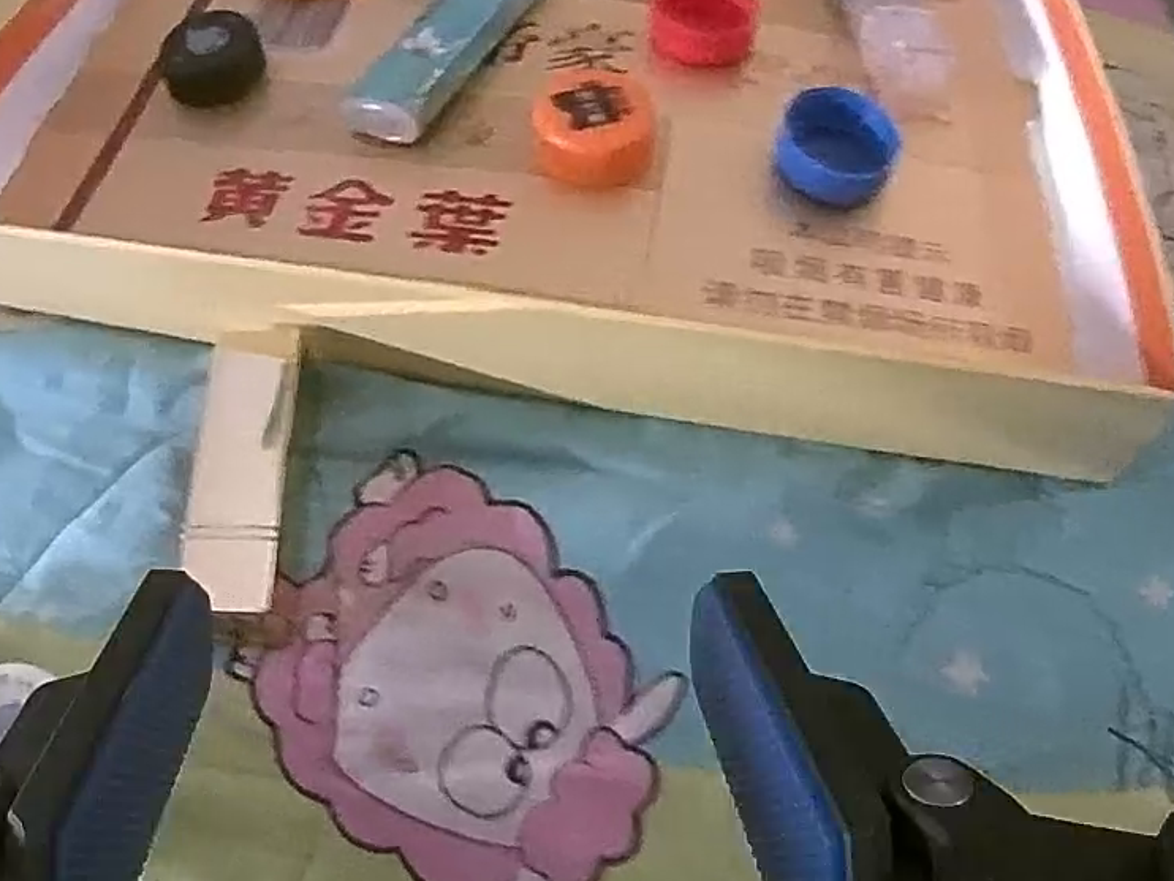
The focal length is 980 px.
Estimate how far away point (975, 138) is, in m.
0.23
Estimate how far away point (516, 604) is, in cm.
16.9
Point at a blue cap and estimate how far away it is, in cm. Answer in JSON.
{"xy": [836, 144], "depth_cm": 22.4}
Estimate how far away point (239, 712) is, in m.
0.16
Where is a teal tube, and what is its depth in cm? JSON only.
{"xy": [450, 41], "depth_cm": 24.6}
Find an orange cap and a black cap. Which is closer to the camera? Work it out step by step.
Orange cap: at (595, 127), depth ≈ 22.4 cm
Black cap: at (211, 59), depth ≈ 25.4 cm
Depths: 22.4 < 25.4
Closer to the camera: orange cap
